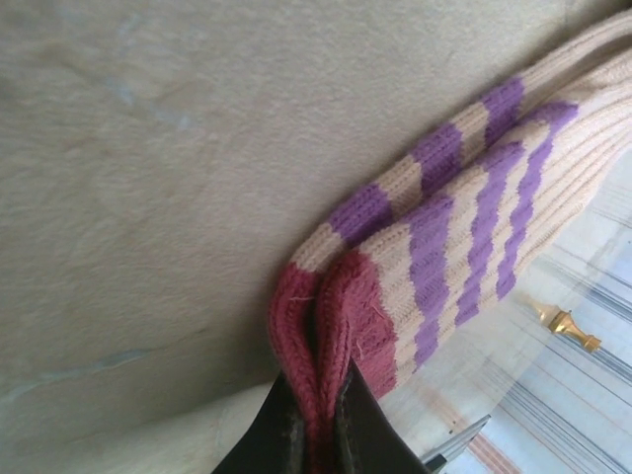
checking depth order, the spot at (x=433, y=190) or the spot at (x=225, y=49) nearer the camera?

the spot at (x=225, y=49)

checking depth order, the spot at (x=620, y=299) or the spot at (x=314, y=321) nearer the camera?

the spot at (x=314, y=321)

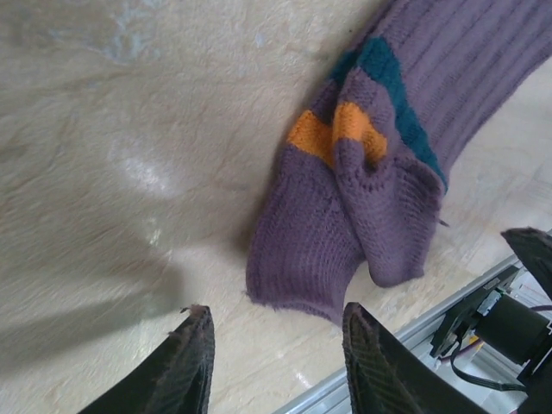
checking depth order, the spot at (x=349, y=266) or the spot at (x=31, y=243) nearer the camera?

the spot at (x=31, y=243)

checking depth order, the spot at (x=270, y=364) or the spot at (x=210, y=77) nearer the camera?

the spot at (x=210, y=77)

